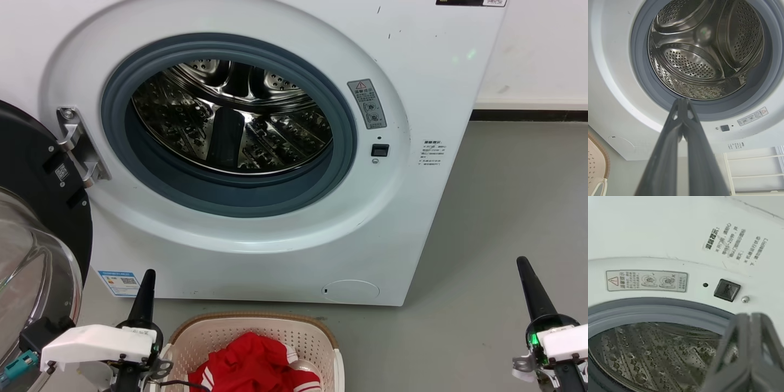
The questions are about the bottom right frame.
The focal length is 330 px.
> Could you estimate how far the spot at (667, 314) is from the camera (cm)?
36.9 cm.
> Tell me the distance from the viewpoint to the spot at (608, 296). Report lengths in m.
0.367 m.
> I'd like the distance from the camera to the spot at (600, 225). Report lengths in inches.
11.4 in.
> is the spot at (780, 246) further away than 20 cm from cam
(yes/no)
Yes.
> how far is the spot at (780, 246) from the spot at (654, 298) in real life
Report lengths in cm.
15.0 cm.
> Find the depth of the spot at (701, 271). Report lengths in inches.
12.9 in.
